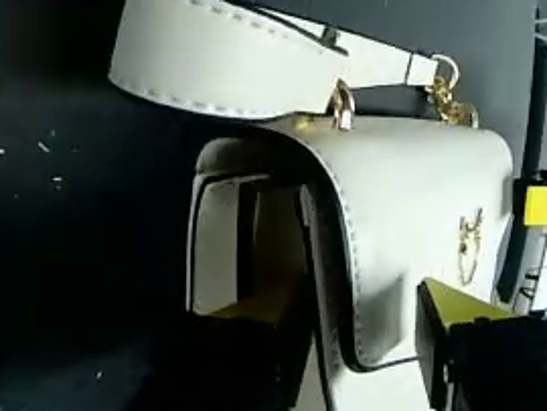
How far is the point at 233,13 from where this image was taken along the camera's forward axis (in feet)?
0.211

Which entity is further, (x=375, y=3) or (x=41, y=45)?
(x=375, y=3)

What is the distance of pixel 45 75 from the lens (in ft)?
0.266

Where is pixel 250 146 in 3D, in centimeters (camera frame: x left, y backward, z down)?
(0.6, -11.1, -1.5)

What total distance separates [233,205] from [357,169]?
3.4cm

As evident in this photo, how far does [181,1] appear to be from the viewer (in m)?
0.061

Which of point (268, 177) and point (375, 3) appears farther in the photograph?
point (375, 3)

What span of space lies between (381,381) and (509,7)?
0.456m

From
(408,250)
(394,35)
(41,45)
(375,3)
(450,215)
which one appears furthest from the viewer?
(394,35)

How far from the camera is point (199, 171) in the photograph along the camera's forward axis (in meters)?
0.114

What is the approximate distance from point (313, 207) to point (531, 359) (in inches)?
2.31

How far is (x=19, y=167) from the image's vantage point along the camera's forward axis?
82 millimetres

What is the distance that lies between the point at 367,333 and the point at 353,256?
2.4 cm

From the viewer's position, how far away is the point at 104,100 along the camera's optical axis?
3.71 inches

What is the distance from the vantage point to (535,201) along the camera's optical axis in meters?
0.215

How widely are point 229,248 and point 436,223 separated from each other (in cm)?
7.2

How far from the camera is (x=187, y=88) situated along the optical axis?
0.068 metres

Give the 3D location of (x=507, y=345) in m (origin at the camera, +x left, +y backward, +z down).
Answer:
(-0.045, -0.074, 0.030)

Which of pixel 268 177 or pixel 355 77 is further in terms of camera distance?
pixel 355 77

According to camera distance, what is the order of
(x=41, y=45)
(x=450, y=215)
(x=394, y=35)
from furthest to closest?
(x=394, y=35)
(x=450, y=215)
(x=41, y=45)

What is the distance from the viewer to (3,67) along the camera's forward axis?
0.073 m

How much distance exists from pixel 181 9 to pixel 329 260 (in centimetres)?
6.5

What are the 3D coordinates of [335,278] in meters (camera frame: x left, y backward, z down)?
(-0.014, -0.102, 0.018)
